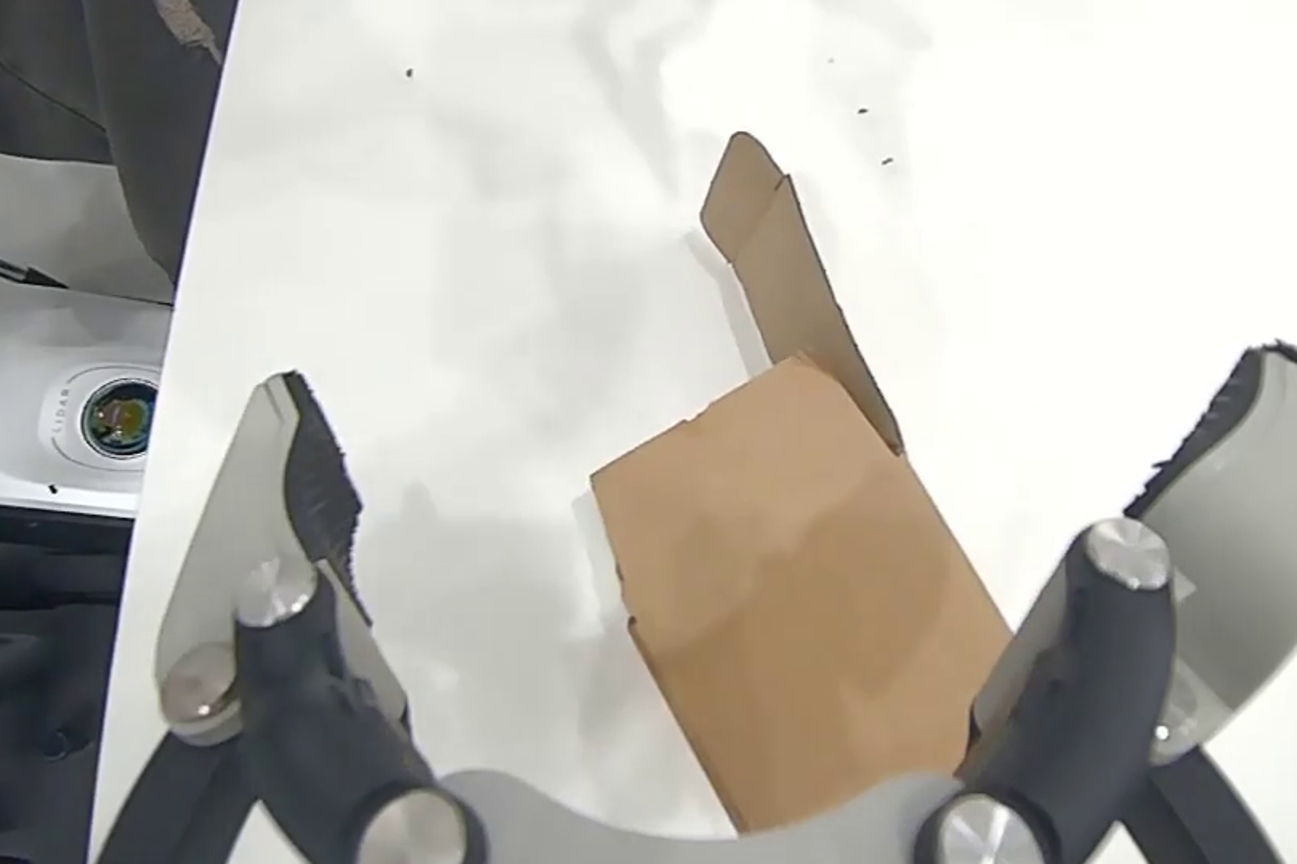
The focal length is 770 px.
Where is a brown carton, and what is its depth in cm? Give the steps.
Pixel: (820, 637)
Opposite edges: (617, 562), (897, 427)
Apparent size = sqrt((897 - 617)**2 + (562 - 427)**2) = 311 px
Real size ~ 7.6 cm
Distance from the camera = focal length * real size / apparent size = 770 * 7.6 / 311 = 18.8 cm
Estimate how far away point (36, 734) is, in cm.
48.5
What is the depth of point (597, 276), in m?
0.279
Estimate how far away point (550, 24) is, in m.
0.301
